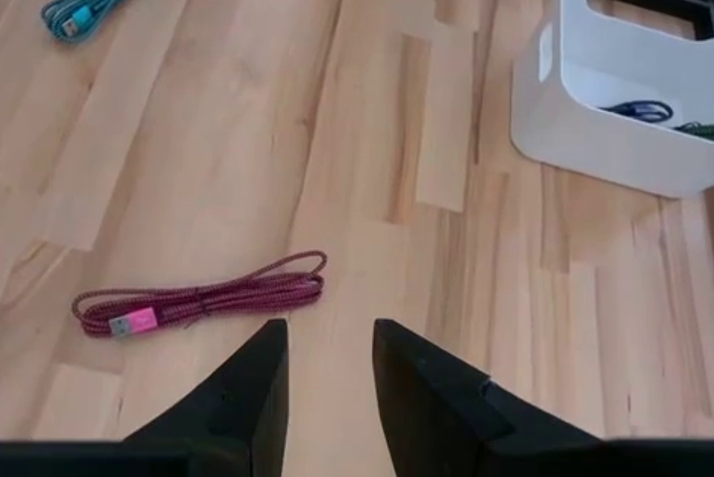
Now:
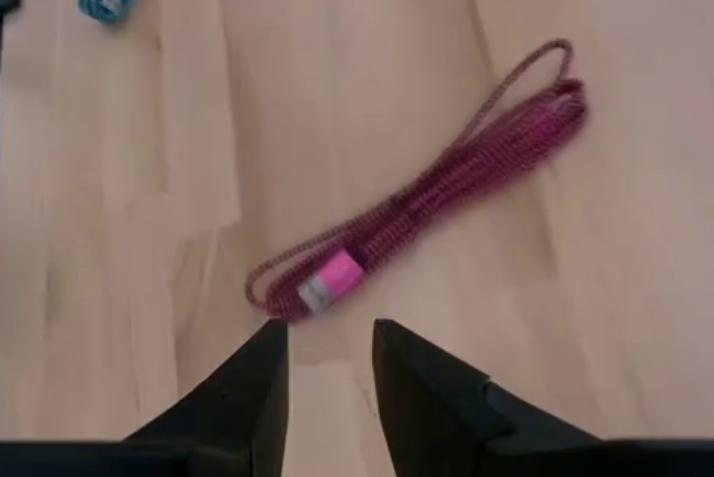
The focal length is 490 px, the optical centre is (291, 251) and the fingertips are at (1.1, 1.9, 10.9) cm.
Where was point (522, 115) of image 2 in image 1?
[290, 279]
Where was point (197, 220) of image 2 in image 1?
[57, 231]
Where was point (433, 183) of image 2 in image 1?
[224, 292]
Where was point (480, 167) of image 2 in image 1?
[254, 296]
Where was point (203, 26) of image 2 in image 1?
[131, 95]
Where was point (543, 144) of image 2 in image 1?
[292, 301]
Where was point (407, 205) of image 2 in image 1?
[203, 298]
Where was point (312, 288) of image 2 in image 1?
[119, 320]
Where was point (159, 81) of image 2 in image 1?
[77, 112]
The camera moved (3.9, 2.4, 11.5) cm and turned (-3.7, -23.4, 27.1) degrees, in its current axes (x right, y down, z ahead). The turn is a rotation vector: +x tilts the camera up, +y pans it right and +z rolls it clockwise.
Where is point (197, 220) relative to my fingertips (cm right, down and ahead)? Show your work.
Match in image 1: (57, 231)
Lens distortion: small
With the camera's turn undone = (57, 231) rotated by (3.7, 23.4, -27.1) degrees = (274, 258)
Shift in x = 274 − 197 = 77 px
Pixels from centre = 274 − 291 = -17 px
Depth = (focal length × move right − pixels from centre × move ahead) / shift = (490 × 3.9 − (-17) × 11.5) / 77 = (1911 − (-195.5)) / 77 = 2106.5 / 77 = 27.4 cm
Right of the camera = (x − centre x) × depth / focal length = (197 − 291) × 27.4 / 490 = -5.3 cm
Down from the camera = (y − centre y) × depth / focal length = (220 − 251) × 27.4 / 490 = -1.7 cm
Offset = (right, down, depth) − fingertips = (-5.3, -1.7, 27.4) − (1.1, 1.9, 10.9) = (-6.4, -3.6, 16.5) cm
Between the fingers? no
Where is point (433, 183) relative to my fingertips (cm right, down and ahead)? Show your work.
Match in image 1: (224, 292)
Lens distortion: small
With the camera's turn undone = (224, 292) rotated by (3.7, 23.4, -27.1) degrees = (440, 241)
Shift in y = 241 − 183 = 58 px
Pixels from centre = 241 − 251 = -10 px
Depth = (focal length × move down − pixels from centre × move ahead) / shift = (490 × 2.4 − (-10) × 11.5) / 58 = (1176 − (-115)) / 58 = 1291 / 58 = 22.3 cm
Right of the camera = (x − centre x) × depth / focal length = (433 − 291) × 22.3 / 490 = 6.5 cm
Down from the camera = (y − centre y) × depth / focal length = (183 − 251) × 22.3 / 490 = -3.1 cm
Offset = (right, down, depth) − fingertips = (6.5, -3.1, 22.3) − (1.1, 1.9, 10.9) = (5.4, -5.0, 11.4) cm
Between the fingers? no
